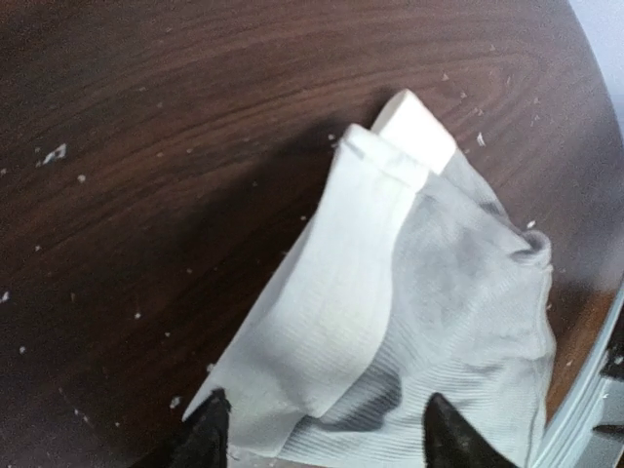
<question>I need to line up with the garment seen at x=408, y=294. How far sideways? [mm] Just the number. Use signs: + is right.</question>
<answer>31</answer>
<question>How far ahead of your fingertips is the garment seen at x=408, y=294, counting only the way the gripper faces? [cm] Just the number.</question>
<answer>3.6</answer>
